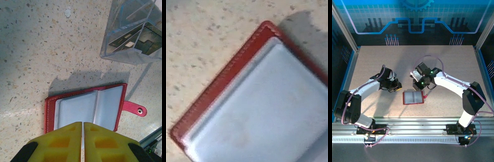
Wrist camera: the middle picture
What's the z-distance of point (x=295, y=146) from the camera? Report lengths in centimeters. 19.3 centimeters
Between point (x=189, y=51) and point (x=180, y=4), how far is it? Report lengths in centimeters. 3.3 centimeters
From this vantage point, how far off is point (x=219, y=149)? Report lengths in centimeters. 21.5 centimeters
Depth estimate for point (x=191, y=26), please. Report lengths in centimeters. 23.8 centimeters
